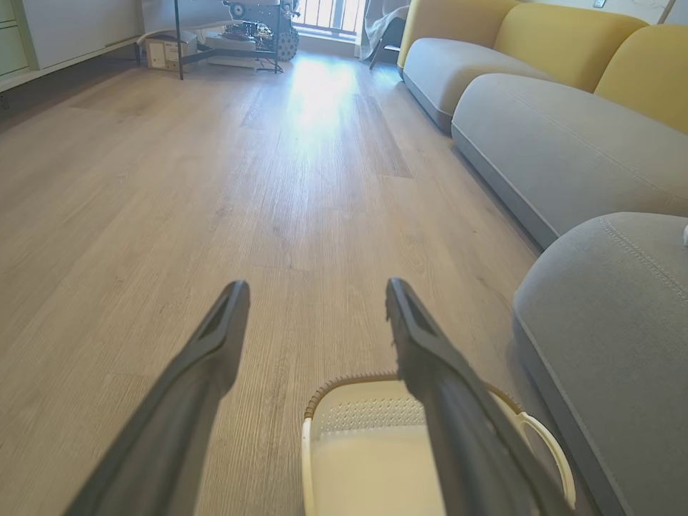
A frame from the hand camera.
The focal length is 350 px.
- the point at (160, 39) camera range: 1.86 m
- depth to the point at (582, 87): 1.61 m
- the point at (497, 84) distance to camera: 1.34 m
